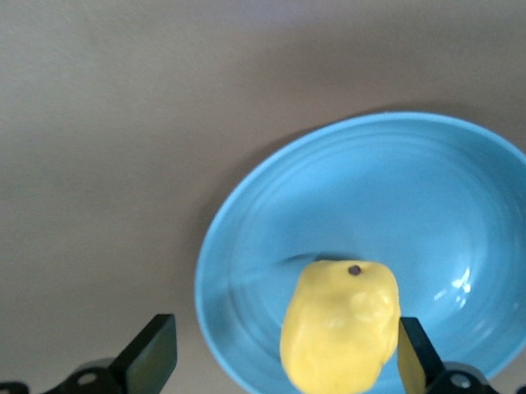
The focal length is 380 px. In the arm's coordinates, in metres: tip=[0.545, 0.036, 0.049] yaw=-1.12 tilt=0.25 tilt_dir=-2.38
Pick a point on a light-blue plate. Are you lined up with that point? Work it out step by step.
Light-blue plate: at (469, 204)
Going straight down, the gripper lands at: (287, 260)
Error right in the picture ~ 0.101 m
Error up in the picture ~ 0.030 m
Picture right, in the arm's axes = (cos(yaw), sin(yaw)) = (cos(-1.12), sin(-1.12)) = (0.436, -0.900)
Picture up, in the arm's axes = (-sin(yaw), cos(yaw)) = (0.900, 0.436)
Move = error right * picture right + error up * picture up = 0.101 * (0.436, -0.900) + 0.030 * (0.900, 0.436) = (0.071, -0.078) m
Goal = tip + move = (0.545, 0.036) + (0.071, -0.078) = (0.616, -0.042) m
Length of the move = sqrt(0.071**2 + (-0.078)**2) = 0.105 m
Lined up (within 0.02 m)? 0.105 >= 0.02, so no
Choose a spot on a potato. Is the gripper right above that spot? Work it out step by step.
Potato: at (341, 327)
Going straight down, the gripper lands at: (287, 260)
Error right in the picture ~ 0.023 m
Error up in the picture ~ -0.009 m
Picture right, in the arm's axes = (cos(yaw), sin(yaw)) = (cos(-1.12), sin(-1.12)) = (0.436, -0.900)
Picture up, in the arm's axes = (-sin(yaw), cos(yaw)) = (0.900, 0.436)
Move = error right * picture right + error up * picture up = 0.023 * (0.436, -0.900) + (-0.009) * (0.900, 0.436) = (0.002, -0.025) m
Goal = tip + move = (0.545, 0.036) + (0.002, -0.025) = (0.547, 0.011) m
Length of the move = sqrt(0.002**2 + (-0.025)**2) = 0.025 m
Lined up (within 0.02 m)? 0.025 >= 0.02, so no
